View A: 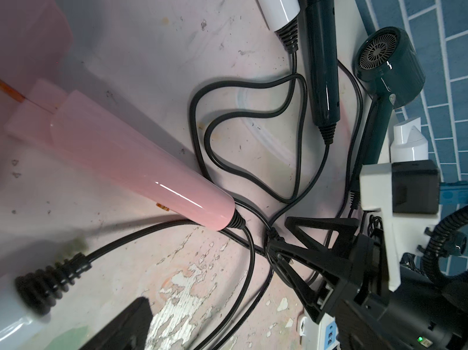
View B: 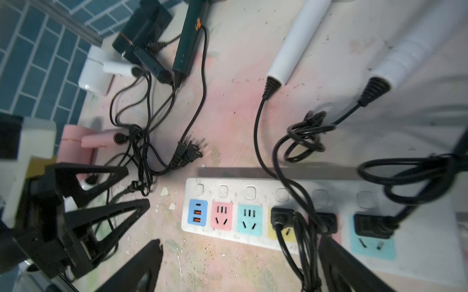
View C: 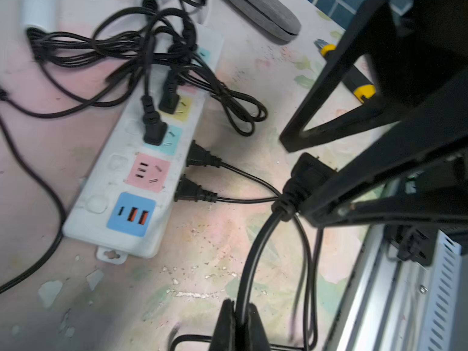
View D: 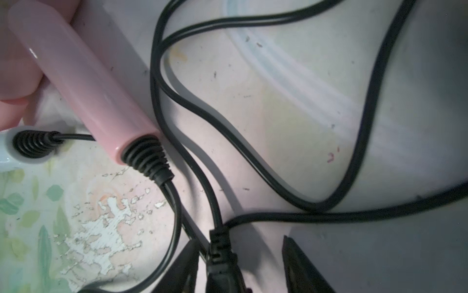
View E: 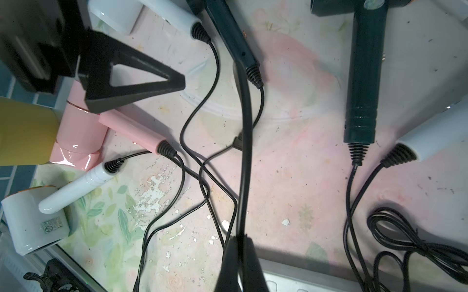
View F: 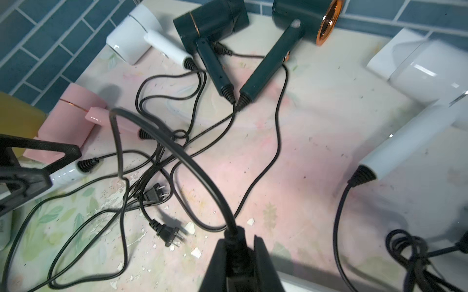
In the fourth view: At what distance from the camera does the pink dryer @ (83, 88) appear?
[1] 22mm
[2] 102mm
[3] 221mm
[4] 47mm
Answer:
2
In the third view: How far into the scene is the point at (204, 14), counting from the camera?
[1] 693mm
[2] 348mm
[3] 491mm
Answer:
2
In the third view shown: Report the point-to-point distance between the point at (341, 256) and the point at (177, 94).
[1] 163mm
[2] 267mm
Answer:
2
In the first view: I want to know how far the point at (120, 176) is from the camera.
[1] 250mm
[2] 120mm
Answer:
2
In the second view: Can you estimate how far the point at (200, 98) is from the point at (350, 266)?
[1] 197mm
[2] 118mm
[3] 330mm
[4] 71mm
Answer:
3
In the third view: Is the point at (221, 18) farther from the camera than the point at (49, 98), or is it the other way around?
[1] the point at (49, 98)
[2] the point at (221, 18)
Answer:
2
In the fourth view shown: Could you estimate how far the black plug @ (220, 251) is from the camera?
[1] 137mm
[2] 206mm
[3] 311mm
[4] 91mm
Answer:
4
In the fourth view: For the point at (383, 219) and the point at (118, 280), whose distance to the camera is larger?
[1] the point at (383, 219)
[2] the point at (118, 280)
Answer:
2
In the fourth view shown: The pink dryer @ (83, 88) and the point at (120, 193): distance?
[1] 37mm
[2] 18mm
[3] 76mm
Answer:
3
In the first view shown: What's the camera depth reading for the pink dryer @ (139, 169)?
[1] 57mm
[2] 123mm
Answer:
2
